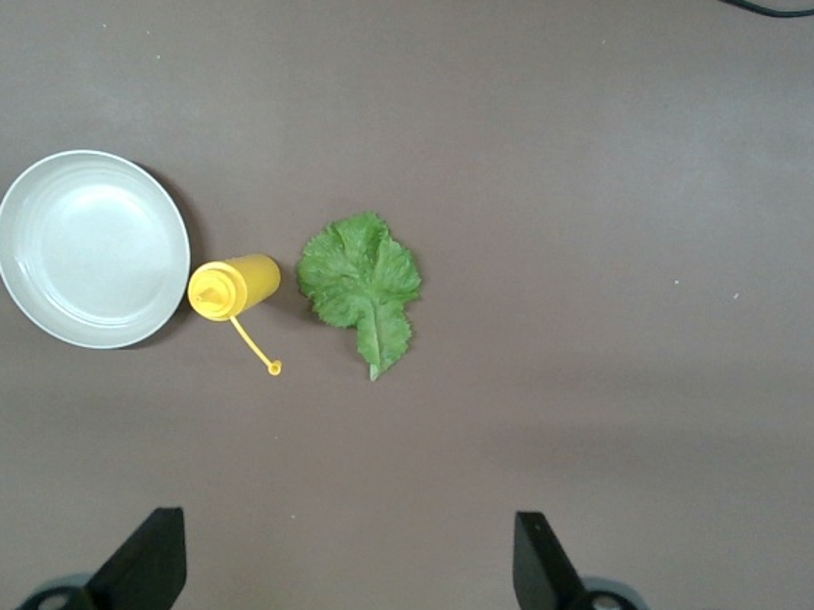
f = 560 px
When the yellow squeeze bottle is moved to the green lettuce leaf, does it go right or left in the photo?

right

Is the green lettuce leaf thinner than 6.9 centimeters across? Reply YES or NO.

NO

